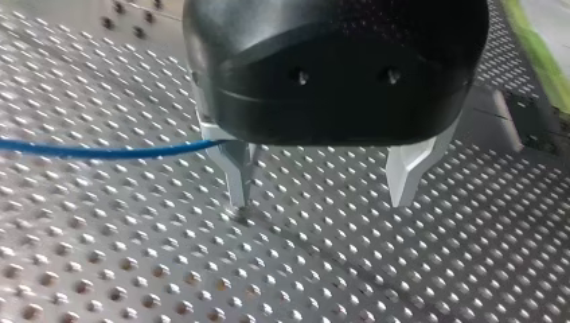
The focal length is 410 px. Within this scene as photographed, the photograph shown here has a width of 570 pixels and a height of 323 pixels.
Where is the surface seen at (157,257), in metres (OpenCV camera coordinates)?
(-0.086, 0.055, 0.268)

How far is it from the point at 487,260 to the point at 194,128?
10.66 inches

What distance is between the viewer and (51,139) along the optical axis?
0.303 m

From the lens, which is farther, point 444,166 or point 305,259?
point 444,166

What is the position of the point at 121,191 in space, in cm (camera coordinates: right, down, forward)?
(-11.9, 1.2, 29.1)

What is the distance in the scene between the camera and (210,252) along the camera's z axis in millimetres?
281

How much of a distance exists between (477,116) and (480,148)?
0.056 metres

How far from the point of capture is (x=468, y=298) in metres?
0.315

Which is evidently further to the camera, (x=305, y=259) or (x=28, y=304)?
(x=305, y=259)

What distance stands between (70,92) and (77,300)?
0.179 m

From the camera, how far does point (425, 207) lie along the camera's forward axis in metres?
0.360

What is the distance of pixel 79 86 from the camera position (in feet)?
1.121

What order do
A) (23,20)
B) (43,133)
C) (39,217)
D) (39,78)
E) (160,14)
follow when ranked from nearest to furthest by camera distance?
(39,217)
(43,133)
(39,78)
(23,20)
(160,14)

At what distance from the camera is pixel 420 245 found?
33.7cm

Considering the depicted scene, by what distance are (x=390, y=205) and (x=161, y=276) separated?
19.4 centimetres

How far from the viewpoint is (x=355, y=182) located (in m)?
0.357

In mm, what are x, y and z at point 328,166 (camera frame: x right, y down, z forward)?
(35, -7, 362)

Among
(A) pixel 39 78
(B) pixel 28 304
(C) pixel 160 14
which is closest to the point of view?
(B) pixel 28 304

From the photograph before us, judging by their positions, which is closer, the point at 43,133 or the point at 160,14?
the point at 43,133

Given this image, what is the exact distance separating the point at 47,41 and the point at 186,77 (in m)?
0.123

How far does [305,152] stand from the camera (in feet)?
1.195

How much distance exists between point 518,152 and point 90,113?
427mm

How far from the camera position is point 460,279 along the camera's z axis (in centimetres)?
32.3
